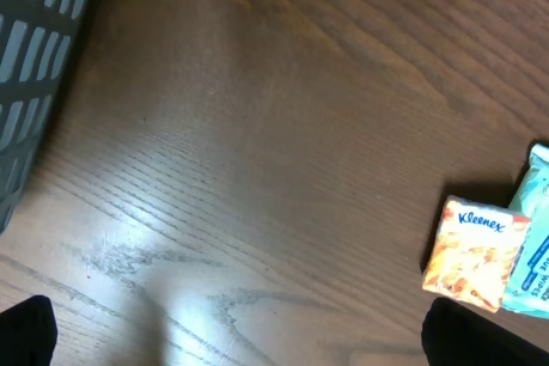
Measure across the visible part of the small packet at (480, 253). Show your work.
Actual span ≈ 5.8 cm
Edges: (436, 240), (512, 264)
Span in the image = √((512 - 436)² + (264 - 240)²) = 80 px
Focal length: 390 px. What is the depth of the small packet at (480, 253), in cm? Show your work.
Distance from the camera = focal length · actual span / span in the image = 390 · 5.8 / 80 = 28.3 cm
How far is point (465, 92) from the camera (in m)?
0.29
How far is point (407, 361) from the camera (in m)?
0.34
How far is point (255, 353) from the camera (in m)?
0.33
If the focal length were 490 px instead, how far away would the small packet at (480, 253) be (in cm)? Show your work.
Distance from the camera = focal length · actual span / span in the image = 490 · 5.8 / 80 = 35.5 cm
